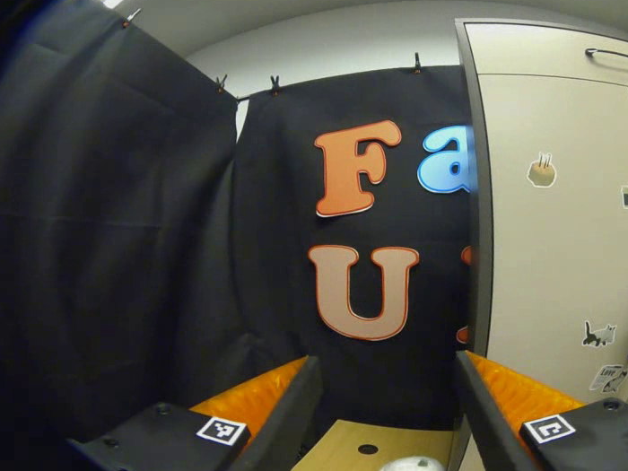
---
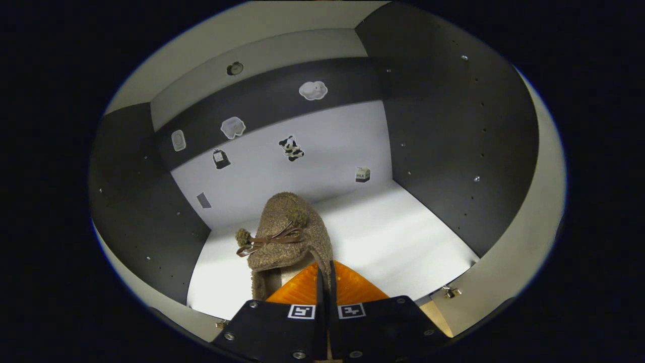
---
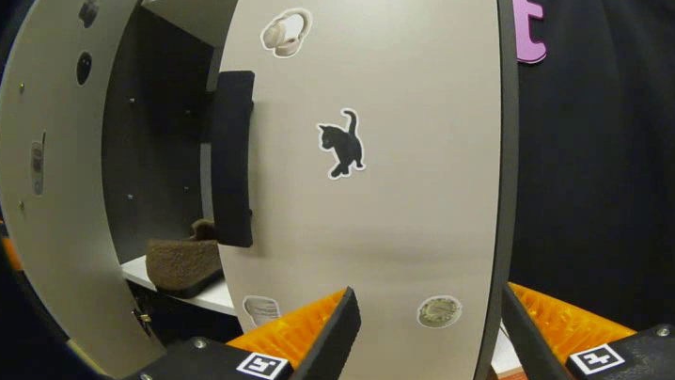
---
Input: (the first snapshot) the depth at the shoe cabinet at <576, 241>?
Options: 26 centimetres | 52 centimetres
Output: 26 centimetres
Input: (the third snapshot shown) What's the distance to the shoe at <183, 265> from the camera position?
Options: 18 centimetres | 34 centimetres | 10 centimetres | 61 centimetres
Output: 34 centimetres
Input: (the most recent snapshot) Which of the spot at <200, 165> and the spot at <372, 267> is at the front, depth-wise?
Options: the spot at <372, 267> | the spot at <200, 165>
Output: the spot at <372, 267>
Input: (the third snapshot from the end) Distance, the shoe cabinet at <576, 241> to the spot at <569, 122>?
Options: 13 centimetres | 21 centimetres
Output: 21 centimetres
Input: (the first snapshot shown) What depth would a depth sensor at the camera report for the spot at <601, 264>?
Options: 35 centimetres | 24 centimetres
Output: 24 centimetres
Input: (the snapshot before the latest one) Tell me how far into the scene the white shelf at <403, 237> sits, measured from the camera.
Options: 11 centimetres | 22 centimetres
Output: 22 centimetres
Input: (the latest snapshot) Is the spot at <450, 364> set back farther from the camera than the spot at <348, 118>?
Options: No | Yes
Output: Yes
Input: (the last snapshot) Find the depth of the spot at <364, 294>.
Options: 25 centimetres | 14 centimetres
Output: 25 centimetres
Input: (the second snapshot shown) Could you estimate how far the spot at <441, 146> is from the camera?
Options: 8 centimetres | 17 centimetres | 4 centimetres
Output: 17 centimetres
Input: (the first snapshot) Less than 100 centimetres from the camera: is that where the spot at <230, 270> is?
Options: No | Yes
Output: Yes
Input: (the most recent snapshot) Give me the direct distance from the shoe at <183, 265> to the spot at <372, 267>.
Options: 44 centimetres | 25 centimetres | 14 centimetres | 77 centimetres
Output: 25 centimetres
